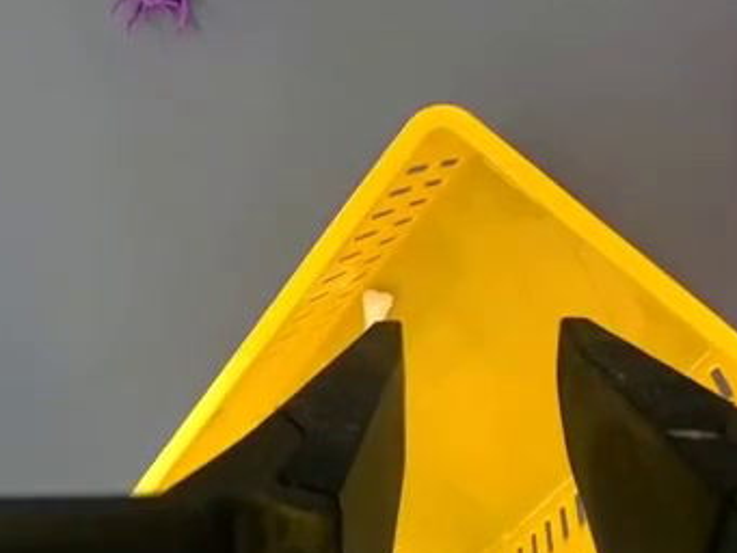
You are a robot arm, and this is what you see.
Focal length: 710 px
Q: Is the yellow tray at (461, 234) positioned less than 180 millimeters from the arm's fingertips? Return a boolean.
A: True
